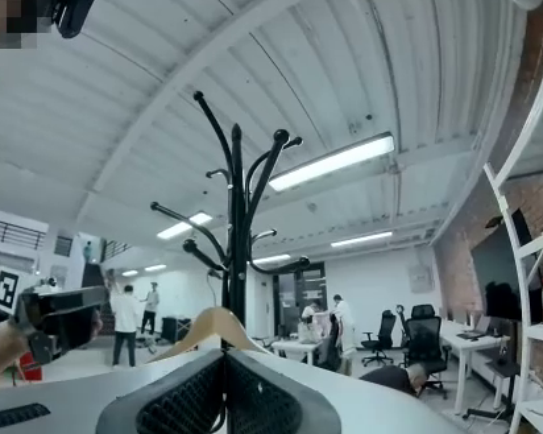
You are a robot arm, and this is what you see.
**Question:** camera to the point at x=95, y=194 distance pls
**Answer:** 2.02 m

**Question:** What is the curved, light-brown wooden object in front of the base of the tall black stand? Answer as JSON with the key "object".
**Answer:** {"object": "hanger"}

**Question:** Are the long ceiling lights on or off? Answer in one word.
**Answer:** On

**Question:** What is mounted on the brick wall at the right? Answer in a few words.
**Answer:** A large dark screen

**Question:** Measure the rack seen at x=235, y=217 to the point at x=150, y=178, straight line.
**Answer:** 2.51 m

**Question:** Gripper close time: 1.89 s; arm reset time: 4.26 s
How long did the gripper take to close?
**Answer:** The gripper took 1.89 s to close.

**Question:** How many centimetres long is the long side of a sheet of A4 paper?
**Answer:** The long side of an A4 sheet is 29.7 centimetres.

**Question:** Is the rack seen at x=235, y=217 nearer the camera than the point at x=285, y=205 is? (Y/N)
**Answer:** Y

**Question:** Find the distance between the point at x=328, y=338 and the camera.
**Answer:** 2.54 m

